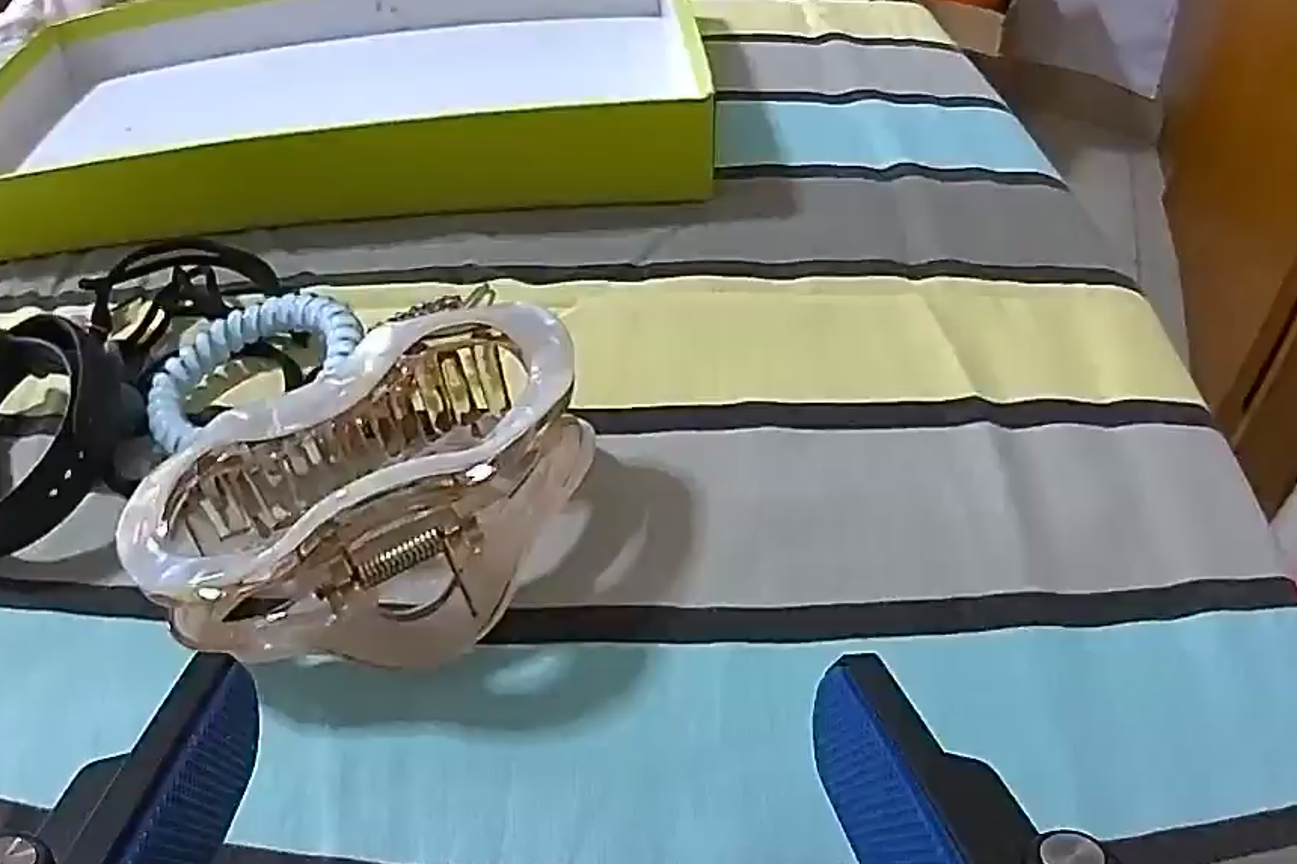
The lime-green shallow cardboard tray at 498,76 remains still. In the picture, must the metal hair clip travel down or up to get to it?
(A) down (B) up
B
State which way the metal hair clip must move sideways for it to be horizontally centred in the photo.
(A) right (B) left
A
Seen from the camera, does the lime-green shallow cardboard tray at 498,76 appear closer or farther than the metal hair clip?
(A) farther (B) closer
A
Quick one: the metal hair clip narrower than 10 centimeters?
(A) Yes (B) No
A
